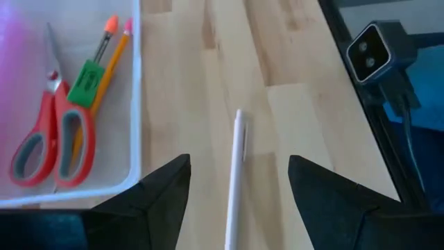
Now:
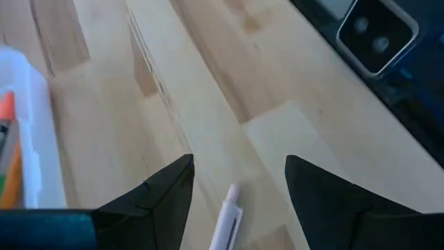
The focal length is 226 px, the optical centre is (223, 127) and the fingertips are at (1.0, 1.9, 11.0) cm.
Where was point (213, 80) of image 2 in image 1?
[255, 53]
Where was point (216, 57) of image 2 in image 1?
[261, 38]
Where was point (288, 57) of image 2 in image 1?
[310, 54]
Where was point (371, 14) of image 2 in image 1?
[370, 42]
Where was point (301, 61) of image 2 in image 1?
[317, 59]
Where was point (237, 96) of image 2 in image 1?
[268, 68]
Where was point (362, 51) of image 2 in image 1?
[358, 64]
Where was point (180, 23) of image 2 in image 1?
[242, 7]
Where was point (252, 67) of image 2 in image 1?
[284, 53]
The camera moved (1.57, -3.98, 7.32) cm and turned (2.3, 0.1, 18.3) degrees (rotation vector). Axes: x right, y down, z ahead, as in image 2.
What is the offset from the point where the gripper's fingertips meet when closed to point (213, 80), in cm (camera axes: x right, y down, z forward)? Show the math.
Same point in image 1: (255, 53)
Lens distortion: small
Corrected for the turn = (255, 53) rotated by (-2.3, -0.1, -18.3) degrees = (231, 57)
Parallax in y = 57 − 80 = -23 px
Pixels from centre = 57 − 127 = -70 px
Depth = (focal length × move down − pixels from centre × move ahead) ÷ parallax = (226 × (-3.98) − (-70) × 7.32) ÷ (-23) = (-899.48 − (-512.4)) ÷ (-23) = -387.08 ÷ (-23) = 16.8 cm
Right of the camera = (x − centre x) × depth ÷ focal length = (213 − 223) × 16.8 ÷ 226 = -0.7 cm
Down from the camera = (y − centre y) × depth ÷ focal length = (80 − 127) × 16.8 ÷ 226 = -3.5 cm
Offset = (right, down, depth) − fingertips = (-0.7, -3.5, 16.8) − (1.0, 1.9, 11.0) = (-1.7, -5.4, 5.8) cm
Would closing now pinch that exact spot? no
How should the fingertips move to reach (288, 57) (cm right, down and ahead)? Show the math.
Same point in image 1: (310, 54)
Lens distortion: small
Corrected for the turn = (310, 54) rotated by (-2.3, -0.1, -18.3) degrees = (283, 41)
Parallax in y = 41 − 57 = -16 px
Pixels from centre = 41 − 127 = -86 px
Depth = (focal length × move down − pixels from centre × move ahead) ÷ parallax = (226 × (-3.98) − (-86) × 7.32) ÷ (-16) = (-899.48 − (-629.52)) ÷ (-16) = -269.96 ÷ (-16) = 16.9 cm
Right of the camera = (x − centre x) × depth ÷ focal length = (288 − 223) × 16.9 ÷ 226 = 4.9 cm
Down from the camera = (y − centre y) × depth ÷ focal length = (57 − 127) × 16.9 ÷ 226 = -5.2 cm
Offset = (right, down, depth) − fingertips = (4.9, -5.2, 16.9) − (1.0, 1.9, 11.0) = (3.9, -7.1, 5.9) cm
Would closing now pinch that exact spot? no
